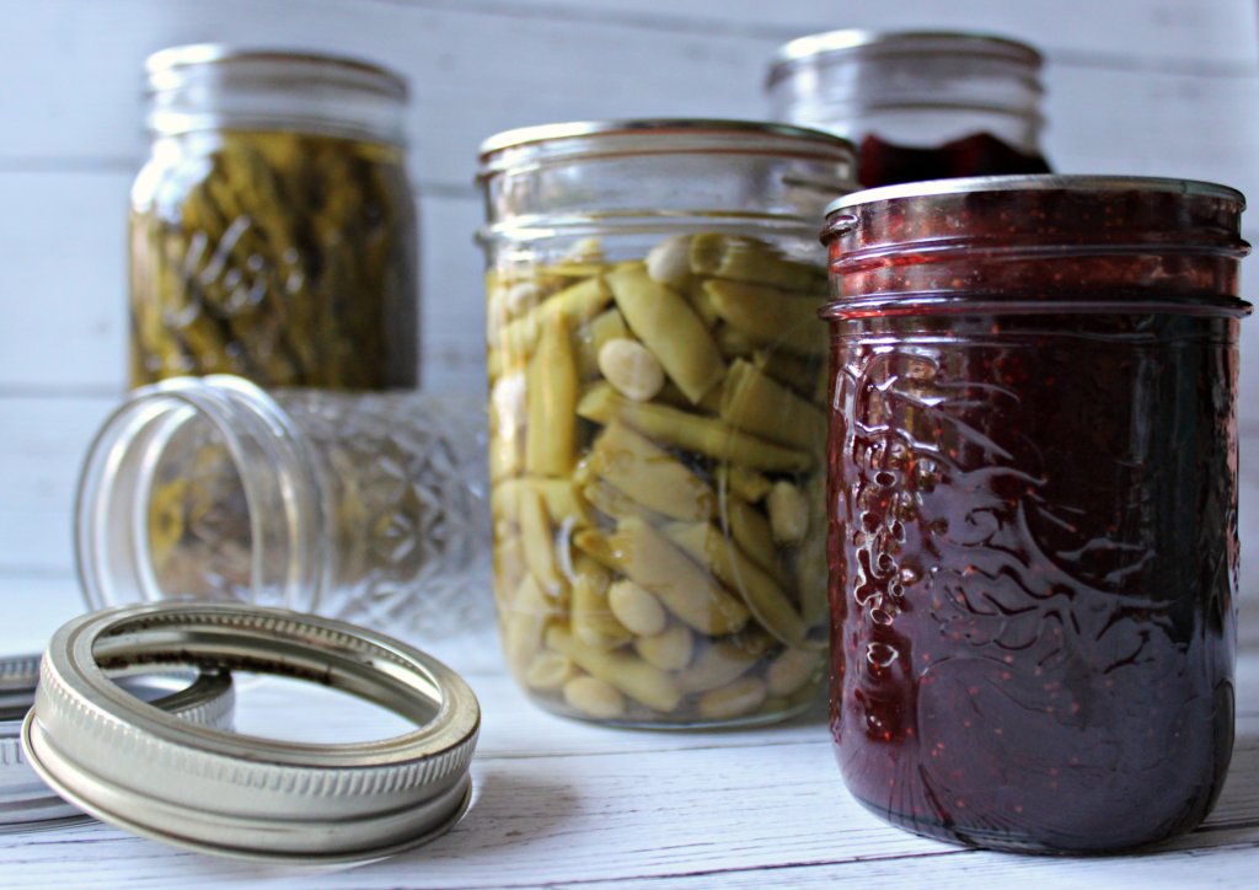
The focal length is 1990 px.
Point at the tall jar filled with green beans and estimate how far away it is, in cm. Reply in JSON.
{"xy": [663, 417], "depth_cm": 44.3}
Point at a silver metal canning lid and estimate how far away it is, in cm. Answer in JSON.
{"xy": [253, 770], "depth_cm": 35.6}
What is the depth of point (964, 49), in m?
0.53
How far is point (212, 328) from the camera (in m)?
0.56
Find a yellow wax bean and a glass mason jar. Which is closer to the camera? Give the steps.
Yellow wax bean: pixel (690, 432), depth ≈ 44.3 cm
Glass mason jar: pixel (1037, 504), depth ≈ 36.8 cm
Compare the depths: 36.8 < 44.3
Closer: glass mason jar
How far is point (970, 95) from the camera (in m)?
0.54
